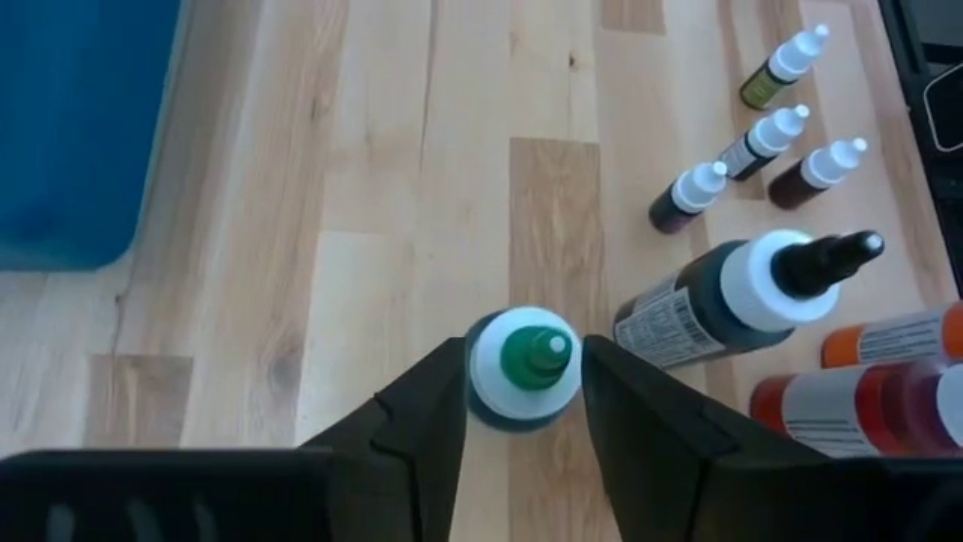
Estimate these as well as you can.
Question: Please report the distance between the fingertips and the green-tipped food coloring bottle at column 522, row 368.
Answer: 3 mm

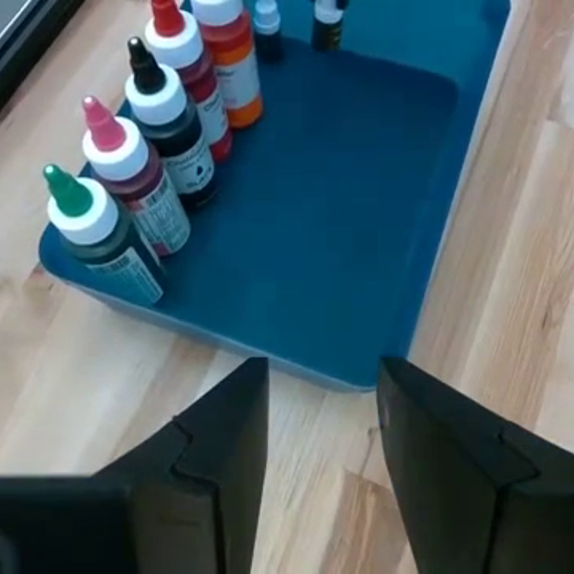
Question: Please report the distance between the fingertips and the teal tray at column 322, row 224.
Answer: 225 mm

